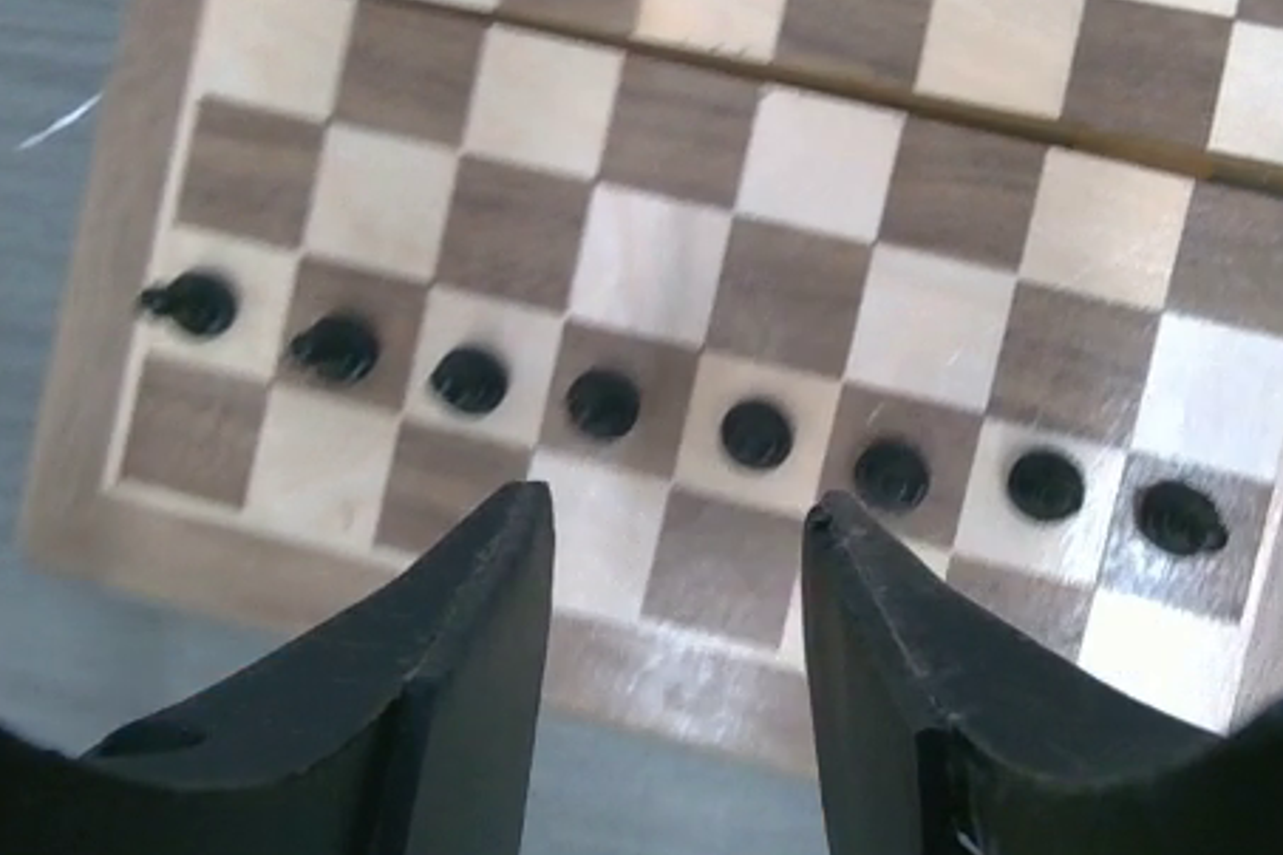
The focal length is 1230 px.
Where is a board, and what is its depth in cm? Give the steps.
Position in the image: (528, 196)
Edge pixels: (640, 729), (790, 89)
Apparent size = sqrt((790 - 640)^2 + (729 - 89)^2) = 657 px
Real size: about 14.1 cm
Distance = focal length * real size / apparent size = 1230 * 14.1 / 657 = 26.4 cm
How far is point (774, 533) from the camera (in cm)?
26.2
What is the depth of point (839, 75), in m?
0.259
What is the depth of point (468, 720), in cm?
9.3
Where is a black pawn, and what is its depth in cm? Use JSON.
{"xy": [194, 298], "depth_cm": 26.5}
